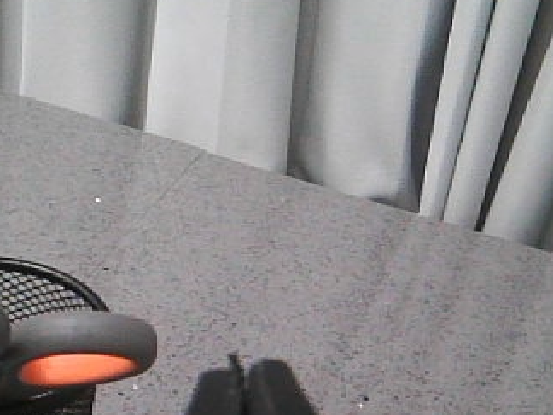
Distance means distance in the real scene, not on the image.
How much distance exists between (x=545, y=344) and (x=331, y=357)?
15.3cm

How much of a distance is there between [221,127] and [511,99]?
0.23m

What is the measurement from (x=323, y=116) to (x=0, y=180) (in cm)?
27.3

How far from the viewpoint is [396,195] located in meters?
0.72

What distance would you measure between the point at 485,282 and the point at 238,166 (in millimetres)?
219

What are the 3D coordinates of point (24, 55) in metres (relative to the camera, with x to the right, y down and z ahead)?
(-0.221, -0.133, 0.727)

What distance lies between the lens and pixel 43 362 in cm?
24.2

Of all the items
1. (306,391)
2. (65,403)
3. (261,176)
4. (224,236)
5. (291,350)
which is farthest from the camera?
(261,176)

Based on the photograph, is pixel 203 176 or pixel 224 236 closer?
pixel 224 236

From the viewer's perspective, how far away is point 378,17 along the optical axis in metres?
0.66

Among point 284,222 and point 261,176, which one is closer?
point 284,222

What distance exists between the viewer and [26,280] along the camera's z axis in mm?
331

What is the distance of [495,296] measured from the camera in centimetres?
58.9

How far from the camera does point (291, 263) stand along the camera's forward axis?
0.57 metres

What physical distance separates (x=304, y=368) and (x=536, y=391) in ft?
0.46

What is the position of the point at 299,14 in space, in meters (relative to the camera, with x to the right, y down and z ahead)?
(0.018, -0.156, 0.676)

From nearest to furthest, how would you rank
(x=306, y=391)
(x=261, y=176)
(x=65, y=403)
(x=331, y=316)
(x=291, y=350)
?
(x=65, y=403)
(x=306, y=391)
(x=291, y=350)
(x=331, y=316)
(x=261, y=176)

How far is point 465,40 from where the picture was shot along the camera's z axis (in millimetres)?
630

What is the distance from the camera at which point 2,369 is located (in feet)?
0.80

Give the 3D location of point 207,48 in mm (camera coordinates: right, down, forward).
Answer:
(-57, -130, 680)

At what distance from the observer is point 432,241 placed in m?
0.64

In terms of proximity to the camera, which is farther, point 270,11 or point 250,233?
point 270,11

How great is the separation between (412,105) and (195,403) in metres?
0.60
